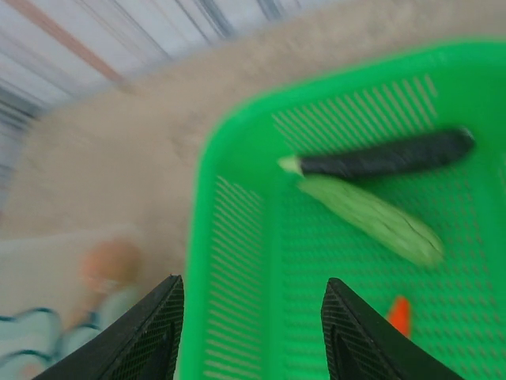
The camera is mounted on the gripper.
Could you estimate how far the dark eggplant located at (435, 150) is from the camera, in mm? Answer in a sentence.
The dark eggplant located at (435, 150) has a depth from the camera of 251mm.
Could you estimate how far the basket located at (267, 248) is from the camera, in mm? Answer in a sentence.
The basket located at (267, 248) has a depth from the camera of 321mm.
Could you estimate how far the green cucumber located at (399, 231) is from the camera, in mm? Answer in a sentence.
The green cucumber located at (399, 231) has a depth from the camera of 245mm.
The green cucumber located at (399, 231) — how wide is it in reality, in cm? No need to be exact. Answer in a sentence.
The span of the green cucumber located at (399, 231) from edge to edge is 3cm.
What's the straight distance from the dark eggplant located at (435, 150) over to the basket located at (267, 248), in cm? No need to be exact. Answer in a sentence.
As the crow flies, the dark eggplant located at (435, 150) to the basket located at (267, 248) is 18cm.
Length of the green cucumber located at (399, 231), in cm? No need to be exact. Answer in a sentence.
Taking its longest dimension, the green cucumber located at (399, 231) measures about 13cm.
